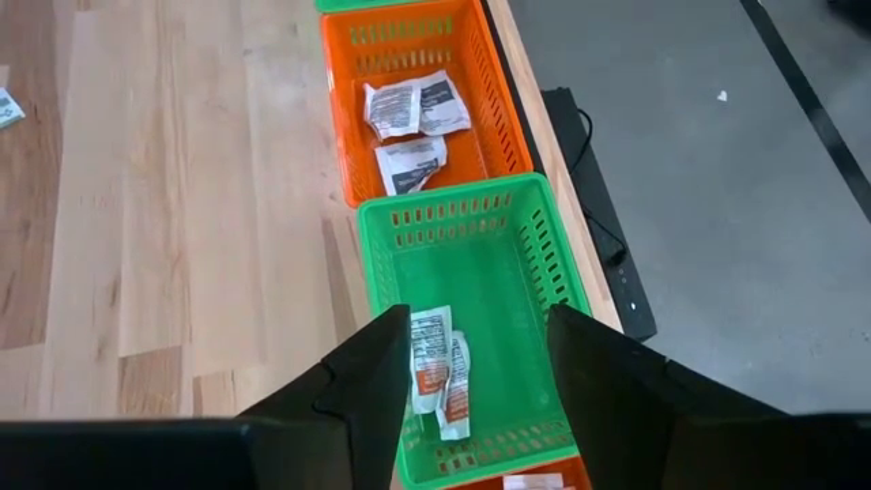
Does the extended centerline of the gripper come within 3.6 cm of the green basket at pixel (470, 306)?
no
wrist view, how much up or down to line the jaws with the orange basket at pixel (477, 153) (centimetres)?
Measured in the wrist cam image, the orange basket at pixel (477, 153)'s vertical distance from the end effector's aim line is 0.4 cm up.
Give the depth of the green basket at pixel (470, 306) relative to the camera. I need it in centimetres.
The range from the camera to the green basket at pixel (470, 306) is 29.0 cm.
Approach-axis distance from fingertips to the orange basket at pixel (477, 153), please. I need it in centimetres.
Looking down the gripper's axis, the fingertips are behind the orange basket at pixel (477, 153) by 23.6 cm.
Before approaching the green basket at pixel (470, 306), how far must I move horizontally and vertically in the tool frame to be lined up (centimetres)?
Aligning the claw with the green basket at pixel (470, 306) in the gripper frame takes 0.6 cm right and 8.4 cm down.
